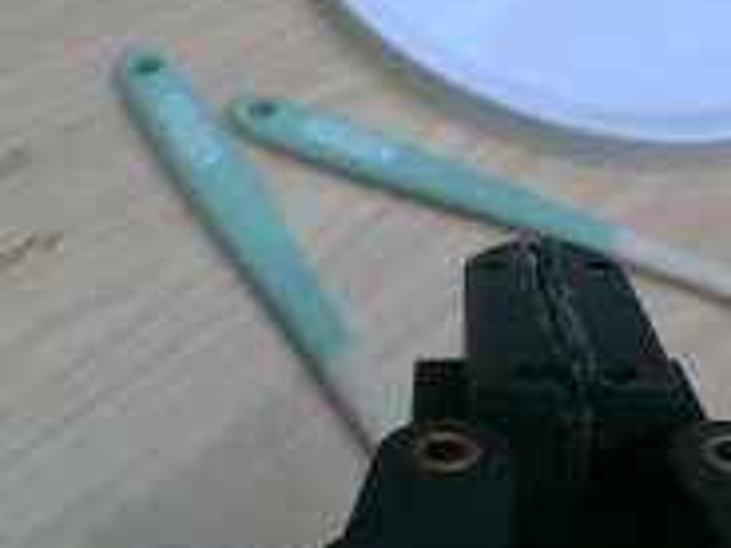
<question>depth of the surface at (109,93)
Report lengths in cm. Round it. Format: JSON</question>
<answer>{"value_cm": 24}</answer>
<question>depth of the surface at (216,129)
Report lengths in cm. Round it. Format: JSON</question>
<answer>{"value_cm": 23}</answer>
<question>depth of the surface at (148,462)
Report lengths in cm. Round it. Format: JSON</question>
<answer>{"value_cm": 19}</answer>
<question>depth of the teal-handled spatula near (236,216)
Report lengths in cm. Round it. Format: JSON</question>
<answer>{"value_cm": 22}</answer>
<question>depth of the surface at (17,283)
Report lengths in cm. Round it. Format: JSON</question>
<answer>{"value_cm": 21}</answer>
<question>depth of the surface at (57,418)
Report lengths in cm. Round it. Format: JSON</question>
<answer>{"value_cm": 19}</answer>
